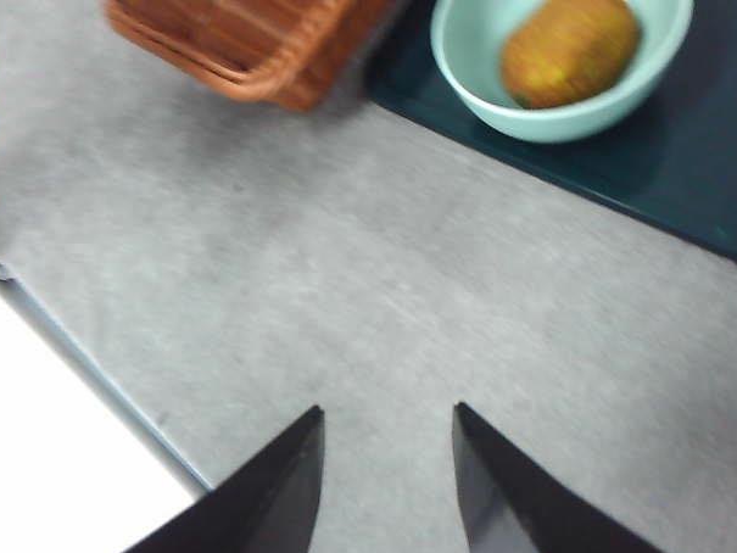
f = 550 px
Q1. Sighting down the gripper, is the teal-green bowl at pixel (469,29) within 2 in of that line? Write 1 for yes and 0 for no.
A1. 0

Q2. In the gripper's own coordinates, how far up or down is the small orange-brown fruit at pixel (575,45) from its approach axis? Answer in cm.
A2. Up 8.7 cm.

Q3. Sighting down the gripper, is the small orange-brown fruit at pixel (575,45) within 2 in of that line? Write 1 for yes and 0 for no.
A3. 0

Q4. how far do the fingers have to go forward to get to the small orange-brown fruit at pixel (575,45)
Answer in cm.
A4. 19.5 cm.

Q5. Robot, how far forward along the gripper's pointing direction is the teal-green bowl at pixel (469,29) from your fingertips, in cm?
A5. 23.6 cm.

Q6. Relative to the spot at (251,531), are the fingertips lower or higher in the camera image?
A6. Higher.

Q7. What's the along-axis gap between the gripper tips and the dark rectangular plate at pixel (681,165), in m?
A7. 0.185 m.

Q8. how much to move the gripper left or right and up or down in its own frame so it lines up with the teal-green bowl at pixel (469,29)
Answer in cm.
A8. Right 4.6 cm; up 9.7 cm.

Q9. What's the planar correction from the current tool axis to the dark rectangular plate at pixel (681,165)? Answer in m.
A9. Right 0.152 m; up 0.030 m.

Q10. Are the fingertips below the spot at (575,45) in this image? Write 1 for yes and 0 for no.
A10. 1.

